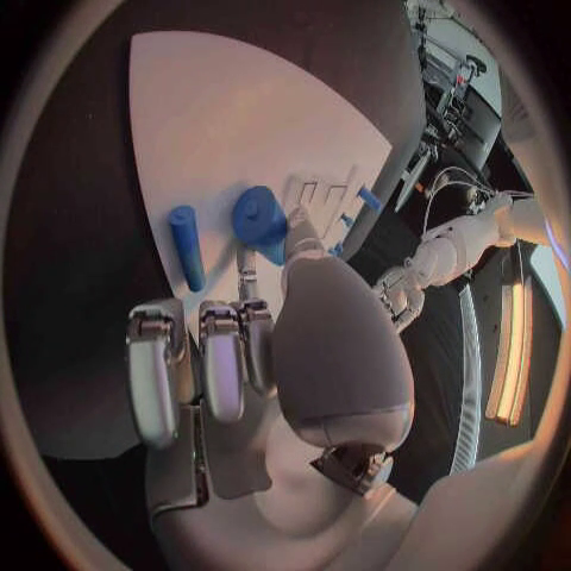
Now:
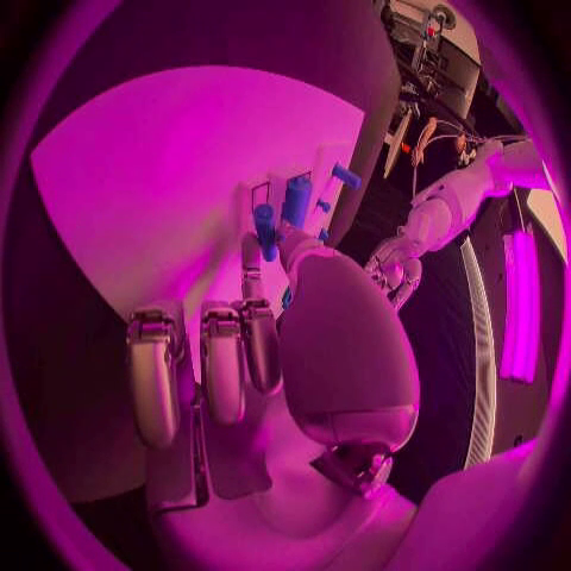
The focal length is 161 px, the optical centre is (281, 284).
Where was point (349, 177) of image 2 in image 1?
[372, 199]
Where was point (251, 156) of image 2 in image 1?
[306, 153]
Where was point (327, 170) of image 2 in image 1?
[355, 188]
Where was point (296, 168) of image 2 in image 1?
[333, 177]
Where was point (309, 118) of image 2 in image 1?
[352, 137]
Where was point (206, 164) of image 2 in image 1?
[273, 144]
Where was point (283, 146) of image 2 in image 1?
[329, 155]
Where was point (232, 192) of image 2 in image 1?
[285, 178]
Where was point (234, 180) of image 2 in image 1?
[289, 168]
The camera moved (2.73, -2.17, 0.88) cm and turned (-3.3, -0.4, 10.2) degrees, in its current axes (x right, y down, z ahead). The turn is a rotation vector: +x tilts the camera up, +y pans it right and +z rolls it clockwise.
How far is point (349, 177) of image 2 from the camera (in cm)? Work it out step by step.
Match in image 1: (372, 199)
Lens distortion: too large to triangulate
Depth by eye: about 20.3 cm
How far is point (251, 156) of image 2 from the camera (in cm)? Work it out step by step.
Match in image 1: (306, 153)
Lens distortion: too large to triangulate
Depth by eye: about 10.5 cm
